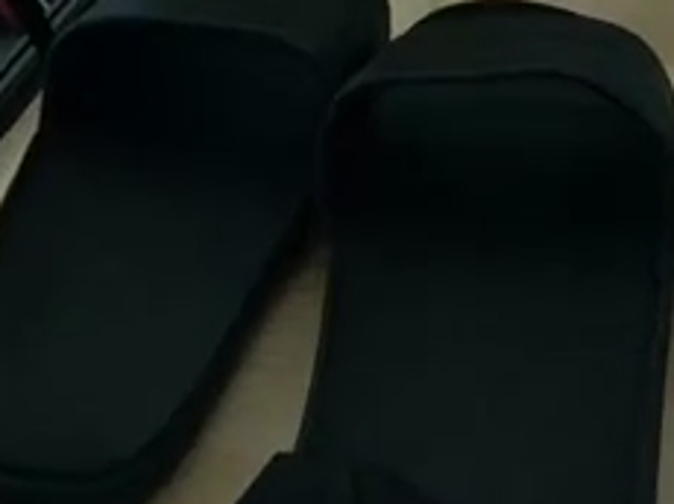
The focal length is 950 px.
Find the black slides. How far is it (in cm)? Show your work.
Location: (505, 276)
Edges: (328, 280), (668, 321)
Span in the image = sqrt((668 - 328)^2 + (321 - 280)^2) = 342 px
Real span ≈ 10.0 cm
Depth = focal length * real span / span in the image = 950 * 10.0 / 342 = 27.8 cm
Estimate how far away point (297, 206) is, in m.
0.32
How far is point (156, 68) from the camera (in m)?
0.34
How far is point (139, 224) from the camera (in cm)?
33.2
